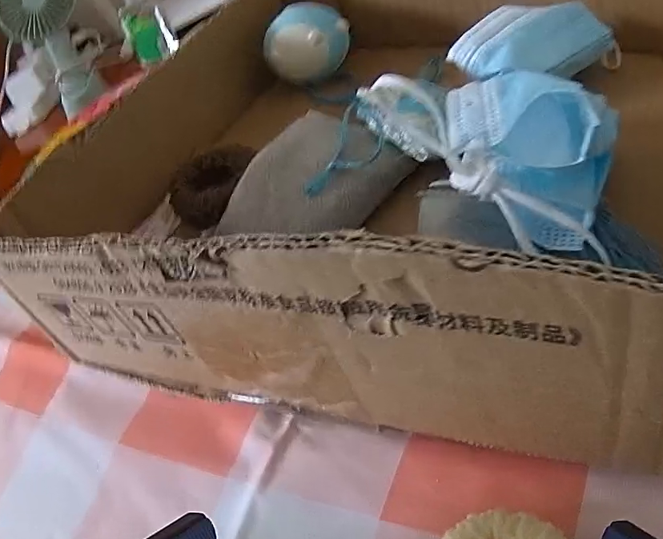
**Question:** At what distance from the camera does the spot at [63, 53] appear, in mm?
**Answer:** 616mm.

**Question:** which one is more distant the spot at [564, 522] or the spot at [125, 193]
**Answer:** The spot at [125, 193].

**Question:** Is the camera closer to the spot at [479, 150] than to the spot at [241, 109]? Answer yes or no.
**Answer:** Yes.

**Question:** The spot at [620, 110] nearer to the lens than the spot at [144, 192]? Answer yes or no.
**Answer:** Yes.

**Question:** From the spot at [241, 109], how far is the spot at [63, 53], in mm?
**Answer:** 416mm.

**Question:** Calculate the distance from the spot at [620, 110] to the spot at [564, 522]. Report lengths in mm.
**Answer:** 187mm.

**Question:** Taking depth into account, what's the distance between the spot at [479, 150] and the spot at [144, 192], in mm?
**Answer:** 182mm.

